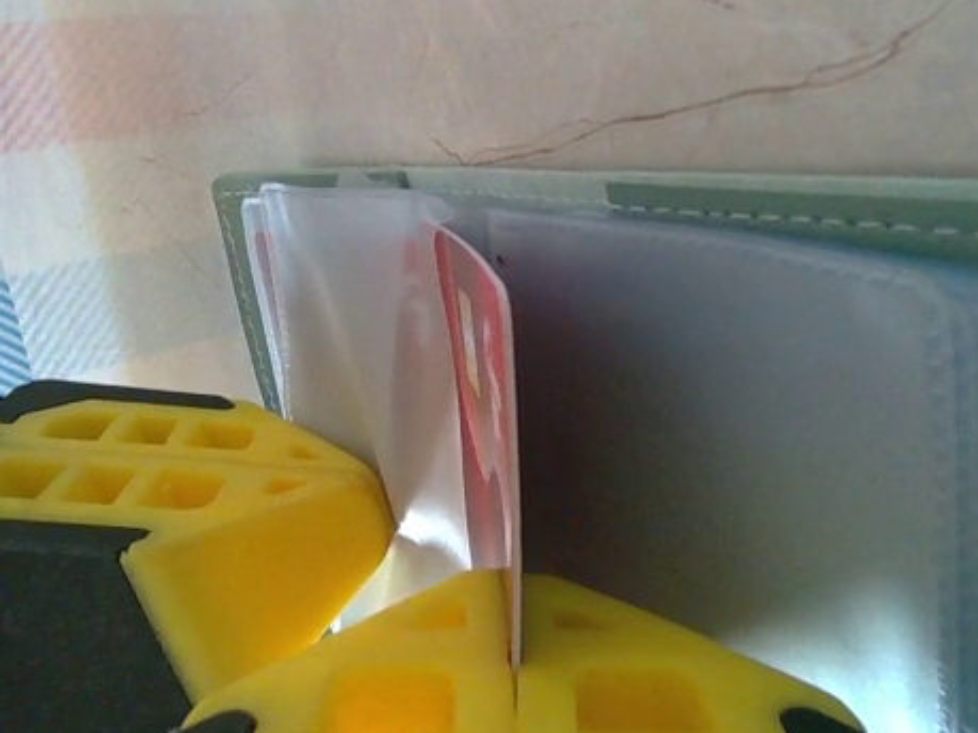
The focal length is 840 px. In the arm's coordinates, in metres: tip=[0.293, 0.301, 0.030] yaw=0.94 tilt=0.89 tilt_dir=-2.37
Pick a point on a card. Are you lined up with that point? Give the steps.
Card: at (480, 386)
Where the gripper would land if it went straight down: (614, 562)
Offset right in the image ≈ -0.015 m
Offset up in the image ≈ 0.021 m
Image right, in the arm's axes = (cos(yaw), sin(yaw)) = (cos(0.94), sin(0.94)) = (0.590, 0.808)
Image up, in the arm's axes = (-sin(yaw), cos(yaw)) = (-0.808, 0.590)
Move = offset right * image right + offset up * image up = -0.015 * (0.590, 0.808) + 0.021 * (-0.808, 0.590) = (-0.026, 0.000) m
New position = tip + move = (0.293, 0.301) + (-0.026, 0.000) = (0.267, 0.301) m
Distance to move = sqrt((-0.026)^2 + 0.000^2) = 0.026 m
Lined up (within 0.02 m)? 0.026 >= 0.02, so no
